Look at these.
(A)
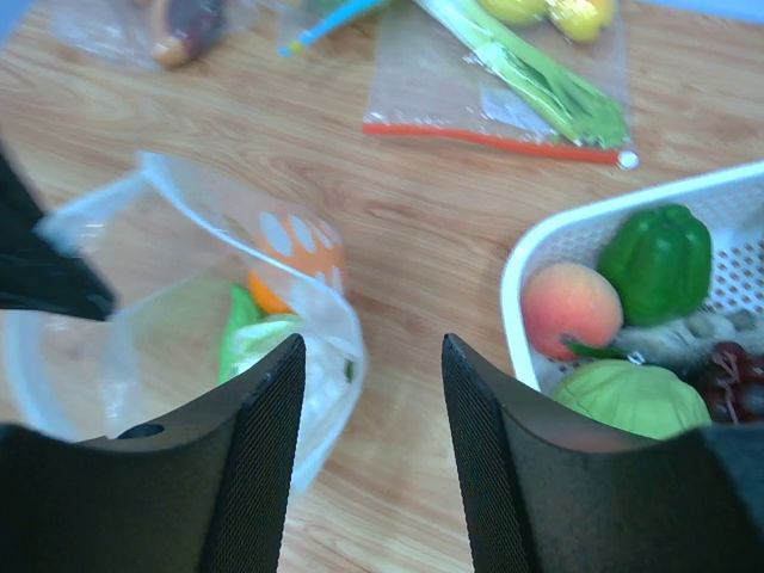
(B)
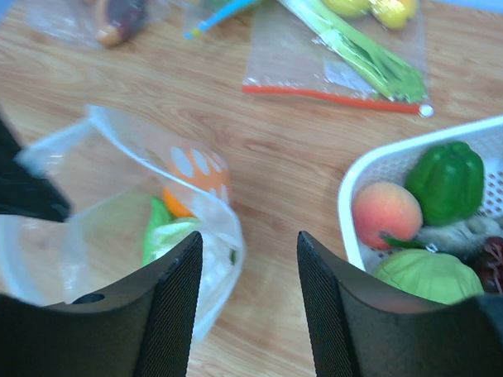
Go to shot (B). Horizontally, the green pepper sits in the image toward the right.
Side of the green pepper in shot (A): right.
